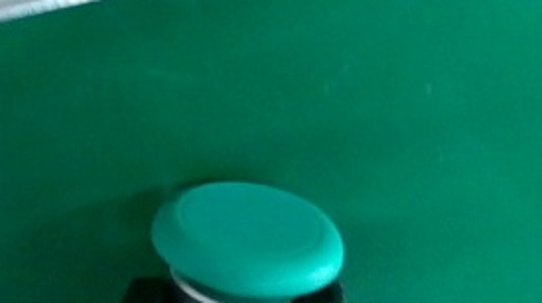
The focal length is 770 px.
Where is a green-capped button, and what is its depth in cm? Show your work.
Pixel: (251, 244)
Edge pixels: (154, 243), (341, 243)
Size in pixels = 341 - 154 = 187 px
Physical size ≈ 3.7 cm
Depth = focal length × physical size / size in pixels = 770 × 3.7 / 187 = 15.2 cm
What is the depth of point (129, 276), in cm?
17.0
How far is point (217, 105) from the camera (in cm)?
16.1
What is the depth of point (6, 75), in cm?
14.9
